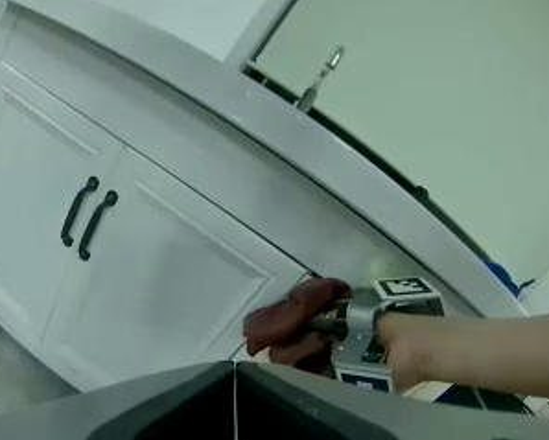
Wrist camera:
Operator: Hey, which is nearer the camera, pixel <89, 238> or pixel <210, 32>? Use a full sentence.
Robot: Of pixel <89, 238> and pixel <210, 32>, nearest the camera position is pixel <89, 238>.
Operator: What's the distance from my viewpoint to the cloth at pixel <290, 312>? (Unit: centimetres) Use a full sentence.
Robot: The distance between the lens and the cloth at pixel <290, 312> is 32.0 cm.
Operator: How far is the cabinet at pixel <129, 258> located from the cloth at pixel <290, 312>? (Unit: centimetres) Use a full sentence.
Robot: The estimated distance from the cloth at pixel <290, 312> to the cabinet at pixel <129, 258> is 22.9 cm.
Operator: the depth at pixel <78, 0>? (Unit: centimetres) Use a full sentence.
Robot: From where the picture was taken, pixel <78, 0> is about 23.6 cm away.
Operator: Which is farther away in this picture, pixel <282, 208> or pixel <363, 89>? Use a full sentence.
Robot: Comparing pixel <282, 208> with pixel <363, 89>, the object at greater depth is pixel <363, 89>.
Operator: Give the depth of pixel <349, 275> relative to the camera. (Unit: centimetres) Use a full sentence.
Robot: The distance from the camera to pixel <349, 275> comes out to 35.2 cm.
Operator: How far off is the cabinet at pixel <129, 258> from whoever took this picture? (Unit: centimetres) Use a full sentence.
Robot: The camera sees the cabinet at pixel <129, 258> at a depth of 35.0 cm.
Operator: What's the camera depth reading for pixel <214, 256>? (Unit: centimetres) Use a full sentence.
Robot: Seen from the camera, pixel <214, 256> lies at a depth of 34.8 cm.
